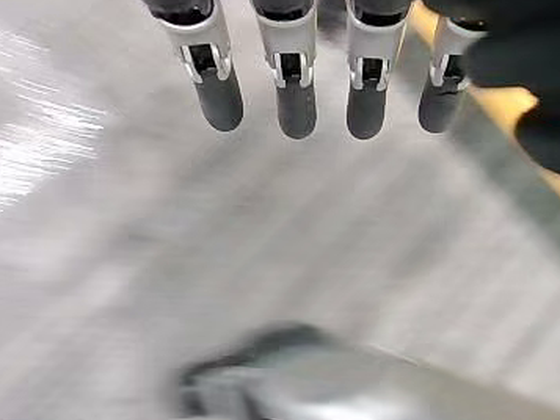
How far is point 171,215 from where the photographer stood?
56.6 cm

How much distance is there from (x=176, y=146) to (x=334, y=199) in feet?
0.650

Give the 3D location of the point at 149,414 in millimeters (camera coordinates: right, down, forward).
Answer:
(-136, 218, 530)

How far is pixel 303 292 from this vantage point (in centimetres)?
55.5

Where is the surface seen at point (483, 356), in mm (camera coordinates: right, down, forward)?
(247, 178, 549)

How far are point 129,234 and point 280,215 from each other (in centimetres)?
17.0

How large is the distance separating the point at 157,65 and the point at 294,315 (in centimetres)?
34.3

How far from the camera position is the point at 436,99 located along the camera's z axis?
14.5 cm

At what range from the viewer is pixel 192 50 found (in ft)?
0.465

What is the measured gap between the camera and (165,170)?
575mm

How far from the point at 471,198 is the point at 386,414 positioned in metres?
0.426

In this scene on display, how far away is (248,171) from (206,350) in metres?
0.210

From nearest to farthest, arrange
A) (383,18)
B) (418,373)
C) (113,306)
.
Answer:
(383,18) → (418,373) → (113,306)

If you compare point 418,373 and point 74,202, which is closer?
point 418,373

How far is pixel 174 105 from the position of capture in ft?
1.930

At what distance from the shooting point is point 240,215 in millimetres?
567

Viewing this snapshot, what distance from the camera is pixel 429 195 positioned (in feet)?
1.895

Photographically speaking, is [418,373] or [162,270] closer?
[418,373]

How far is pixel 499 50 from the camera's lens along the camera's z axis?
2.34 inches

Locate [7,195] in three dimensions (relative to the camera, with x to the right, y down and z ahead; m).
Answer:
(-0.297, -0.017, 0.567)

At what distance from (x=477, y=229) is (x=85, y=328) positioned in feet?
1.538

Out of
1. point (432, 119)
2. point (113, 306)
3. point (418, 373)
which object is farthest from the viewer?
point (113, 306)
